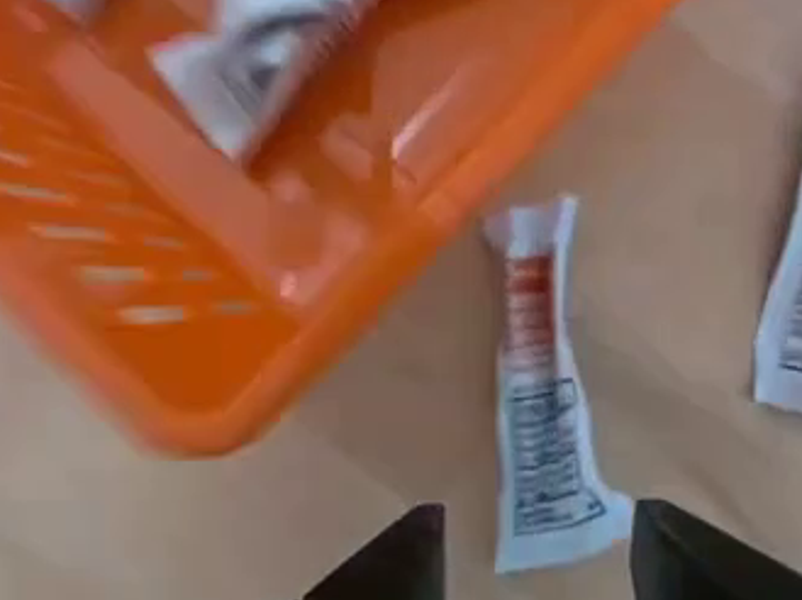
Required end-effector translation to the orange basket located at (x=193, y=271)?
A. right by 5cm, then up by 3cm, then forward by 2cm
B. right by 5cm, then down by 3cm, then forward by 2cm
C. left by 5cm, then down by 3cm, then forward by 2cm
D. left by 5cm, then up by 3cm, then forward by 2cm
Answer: D
